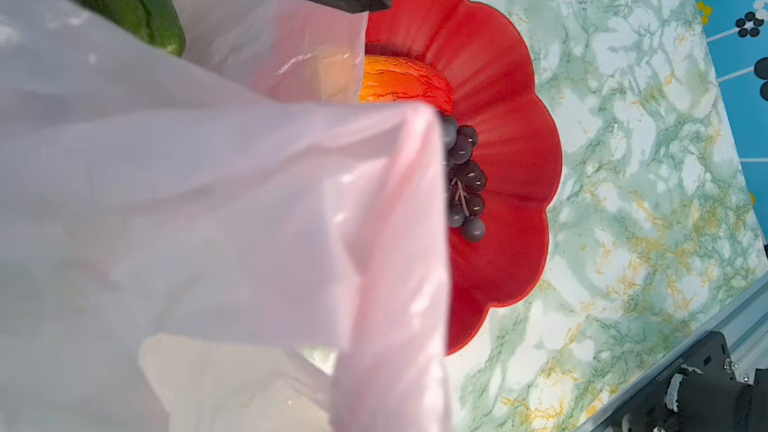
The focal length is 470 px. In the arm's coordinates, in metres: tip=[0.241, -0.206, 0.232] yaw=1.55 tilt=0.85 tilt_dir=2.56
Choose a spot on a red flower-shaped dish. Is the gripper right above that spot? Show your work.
Red flower-shaped dish: pixel (444, 31)
Where the gripper would land: (192, 325)
Gap right in the image ~ 0.164 m
Gap up in the image ~ 0.200 m
Image right, in the arm's axes = (cos(yaw), sin(yaw)) = (cos(1.55), sin(1.55)) = (0.021, 1.000)
Image up, in the arm's axes = (-sin(yaw), cos(yaw)) = (-1.000, 0.021)
Move = gap right * image right + gap up * image up = 0.164 * (0.021, 1.000) + 0.200 * (-1.000, 0.021) = (-0.197, 0.168) m
New position = tip + move = (0.241, -0.206) + (-0.197, 0.168) = (0.044, -0.038) m
Length of the move = sqrt((-0.197)**2 + 0.168**2) = 0.259 m
Lined up (within 0.02 m)? 0.259 >= 0.02, so no
